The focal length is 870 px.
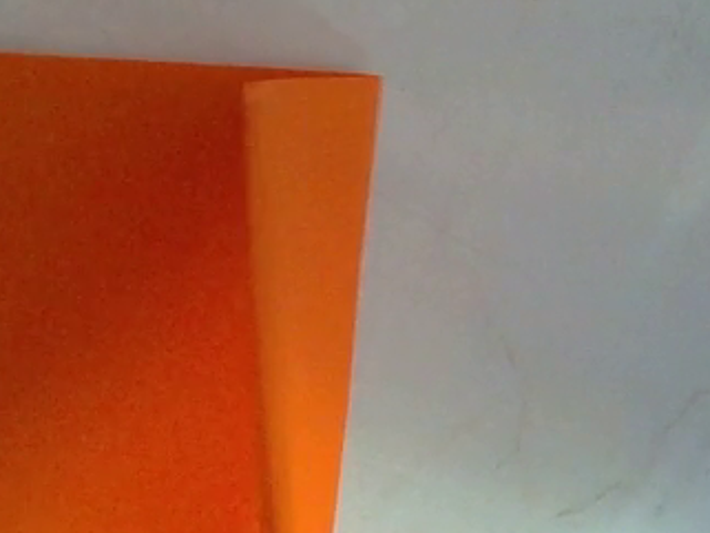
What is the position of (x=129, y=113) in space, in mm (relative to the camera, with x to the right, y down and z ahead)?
(-31, -21, 116)

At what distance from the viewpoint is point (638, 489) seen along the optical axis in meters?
0.279

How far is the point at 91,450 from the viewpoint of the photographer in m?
0.122

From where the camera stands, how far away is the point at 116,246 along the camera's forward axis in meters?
0.119

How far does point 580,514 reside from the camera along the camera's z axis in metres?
0.252

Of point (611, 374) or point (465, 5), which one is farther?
point (611, 374)

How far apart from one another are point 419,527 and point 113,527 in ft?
0.279

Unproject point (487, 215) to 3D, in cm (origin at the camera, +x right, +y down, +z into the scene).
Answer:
(2.8, -1.1, 18.6)

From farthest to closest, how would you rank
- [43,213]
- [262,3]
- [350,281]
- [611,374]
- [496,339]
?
[611,374], [496,339], [350,281], [262,3], [43,213]

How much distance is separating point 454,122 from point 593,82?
51mm

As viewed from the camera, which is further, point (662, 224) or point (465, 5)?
point (662, 224)

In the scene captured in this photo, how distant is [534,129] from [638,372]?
10.1cm

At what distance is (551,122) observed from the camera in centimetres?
19.6

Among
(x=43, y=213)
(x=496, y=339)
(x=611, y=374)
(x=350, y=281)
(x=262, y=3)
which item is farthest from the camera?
(x=611, y=374)

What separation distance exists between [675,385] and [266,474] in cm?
17.9

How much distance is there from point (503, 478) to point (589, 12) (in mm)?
112

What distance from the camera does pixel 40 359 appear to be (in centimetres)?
11.4

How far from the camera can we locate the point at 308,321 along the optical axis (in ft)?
0.488

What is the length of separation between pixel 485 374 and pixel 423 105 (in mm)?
67

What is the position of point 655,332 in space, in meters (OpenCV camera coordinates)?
(0.089, 0.020, 0.261)

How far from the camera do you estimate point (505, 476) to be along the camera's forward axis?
0.707ft

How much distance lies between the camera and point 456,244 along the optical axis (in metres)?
0.180

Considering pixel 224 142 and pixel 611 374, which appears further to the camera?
pixel 611 374
